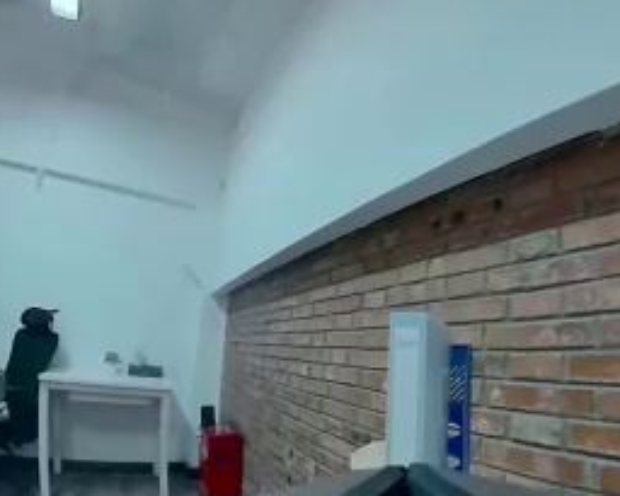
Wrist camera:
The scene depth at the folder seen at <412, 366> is 1 foot.
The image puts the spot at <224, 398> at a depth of 9 feet.
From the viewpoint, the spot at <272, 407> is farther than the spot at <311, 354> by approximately 1 foot.
